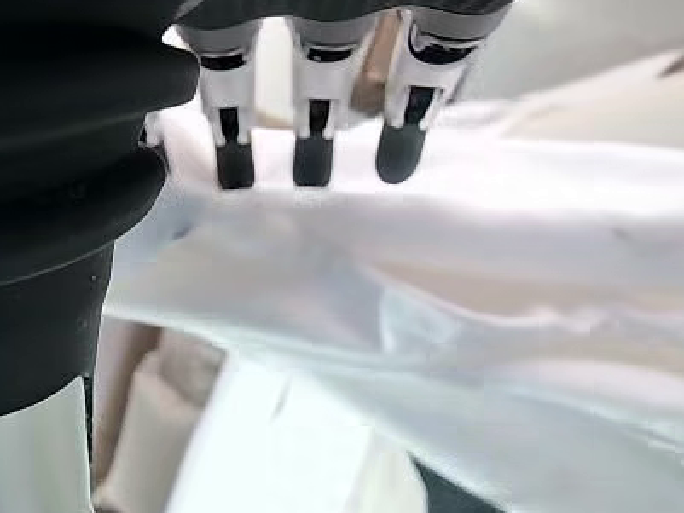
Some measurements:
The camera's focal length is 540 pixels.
pixel 360,491 camera depth: 64 cm
greater camera distance (pixel 428,79, pixel 169,89): pixel 428,79
pixel 417,67 z-depth: 14 cm
pixel 46,154 distance to camera: 5 cm
farther from viewpoint pixel 140,159 vs pixel 212,212: pixel 212,212
